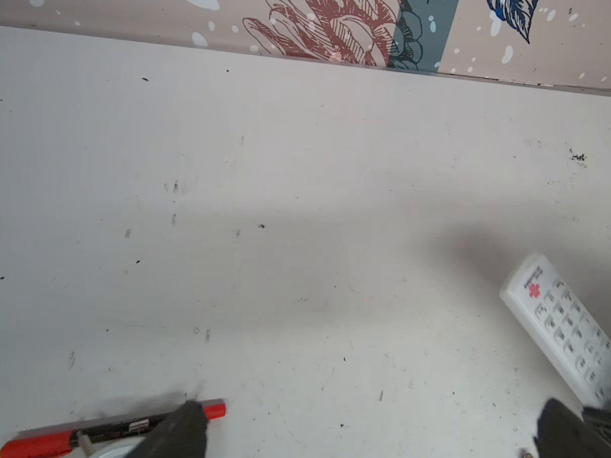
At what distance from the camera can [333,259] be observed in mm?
353

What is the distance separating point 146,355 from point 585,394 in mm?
340

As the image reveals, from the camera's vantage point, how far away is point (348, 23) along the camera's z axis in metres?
0.49

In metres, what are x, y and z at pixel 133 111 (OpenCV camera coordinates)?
(-0.192, -0.128, 0.433)

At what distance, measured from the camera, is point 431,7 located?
0.46 meters

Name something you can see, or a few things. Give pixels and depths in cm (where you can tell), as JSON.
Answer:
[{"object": "red marker", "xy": [108, 433]}, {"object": "remote", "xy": [568, 339], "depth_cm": 22.0}]

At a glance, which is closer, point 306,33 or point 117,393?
point 117,393

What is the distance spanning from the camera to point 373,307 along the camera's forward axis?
0.33 meters

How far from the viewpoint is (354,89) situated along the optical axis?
0.47 metres

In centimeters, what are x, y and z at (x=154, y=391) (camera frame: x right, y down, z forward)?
(-11.4, 11.9, 29.8)

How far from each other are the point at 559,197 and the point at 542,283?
0.25 m

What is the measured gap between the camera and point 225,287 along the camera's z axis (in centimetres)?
33.8

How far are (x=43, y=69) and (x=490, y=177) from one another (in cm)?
55.5

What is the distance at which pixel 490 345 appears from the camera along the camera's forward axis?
314 mm

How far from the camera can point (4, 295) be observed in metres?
0.33

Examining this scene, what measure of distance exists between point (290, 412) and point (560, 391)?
257 millimetres

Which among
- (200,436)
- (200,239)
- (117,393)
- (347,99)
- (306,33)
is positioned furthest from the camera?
(306,33)

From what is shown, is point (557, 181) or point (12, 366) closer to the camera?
point (12, 366)
